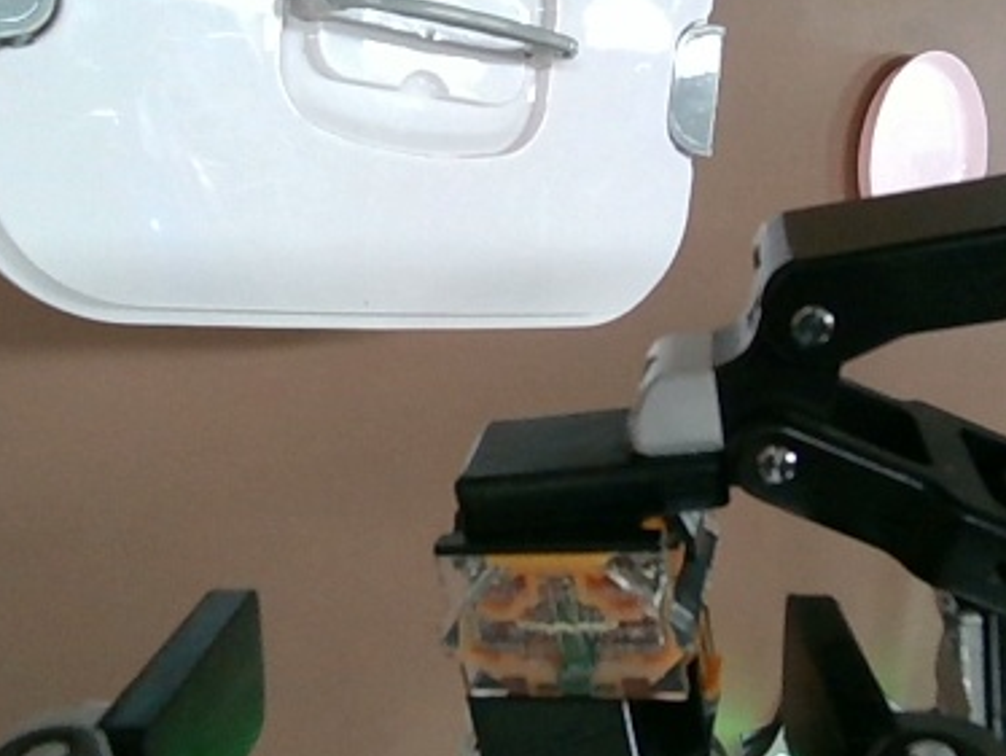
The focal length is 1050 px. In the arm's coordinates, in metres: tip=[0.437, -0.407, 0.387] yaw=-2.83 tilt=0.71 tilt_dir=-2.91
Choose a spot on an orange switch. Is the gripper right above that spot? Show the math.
Orange switch: pixel (566, 620)
Spot straight below the gripper: (521, 664)
Offset right in the picture ≈ -0.010 m (measured in the arm's xy plane; from this camera angle, the point appears right of the landing spot)
Offset up in the picture ≈ 0.019 m
Picture right, in the arm's axes = (cos(yaw), sin(yaw)) = (cos(-2.83), sin(-2.83)) = (-0.952, -0.307)
Picture up, in the arm's axes = (-sin(yaw), cos(yaw)) = (0.307, -0.952)
Move = offset right × picture right + offset up × picture up = -0.010 × (-0.952, -0.307) + 0.019 × (0.307, -0.952) = (0.015, -0.015) m
Target = tip + move = (0.437, -0.407) + (0.015, -0.015) = (0.452, -0.422) m
Length of the move = √(0.015² + (-0.015)²) = 0.021 m
Lined up (within 0.02 m)? 0.021 ≥ 0.02, so no
